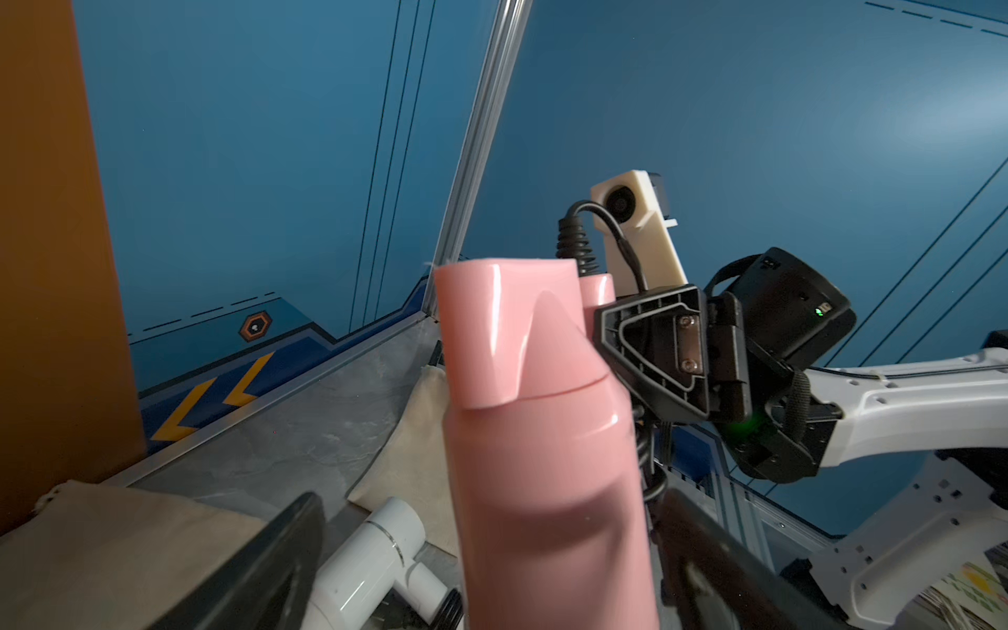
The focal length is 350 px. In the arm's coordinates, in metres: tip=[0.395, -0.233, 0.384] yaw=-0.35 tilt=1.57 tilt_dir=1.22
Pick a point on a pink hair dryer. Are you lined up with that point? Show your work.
Pink hair dryer: at (541, 447)
Spot straight below the gripper: (479, 539)
Gap right in the picture ≈ 0.007 m
Gap up in the picture ≈ 0.006 m
Picture right, in the arm's axes = (cos(yaw), sin(yaw)) = (cos(-0.35), sin(-0.35)) = (0.939, -0.343)
Picture up, in the arm's axes = (-sin(yaw), cos(yaw)) = (0.343, 0.939)
Move = gap right × picture right + gap up × picture up = 0.007 × (0.939, -0.343) + 0.006 × (0.343, 0.939) = (0.009, 0.003) m
Goal = tip + move = (0.395, -0.233) + (0.009, 0.003) = (0.404, -0.230) m
Distance to move = √(0.009² + 0.003²) = 0.009 m
Lined up (within 0.02 m)? 0.009 < 0.02, so yes
